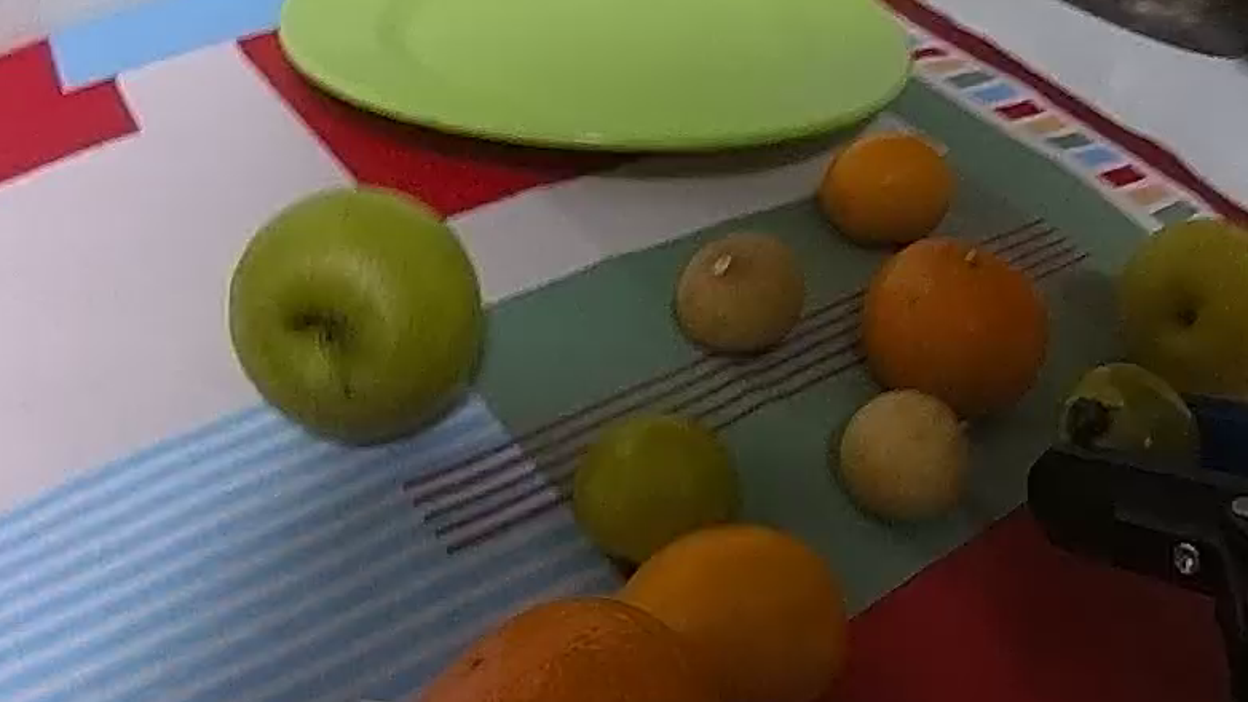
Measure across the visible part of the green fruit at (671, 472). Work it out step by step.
Actual size ≈ 2.8 cm
Opposite edges: (576, 517), (723, 448)
Size in the image = √((723 − 576)² + (517 − 448)²) = 162 px
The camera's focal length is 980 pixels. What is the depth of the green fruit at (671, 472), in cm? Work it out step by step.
Depth = focal length × actual size ÷ size in the image = 980 × 2.8 ÷ 162 = 16.9 cm
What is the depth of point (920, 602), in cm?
17.7
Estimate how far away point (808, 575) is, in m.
0.149
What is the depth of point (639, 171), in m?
0.271
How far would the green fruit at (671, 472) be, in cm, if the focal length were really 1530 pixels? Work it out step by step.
Depth = focal length × actual size ÷ size in the image = 1530 × 2.8 ÷ 162 = 26.4 cm
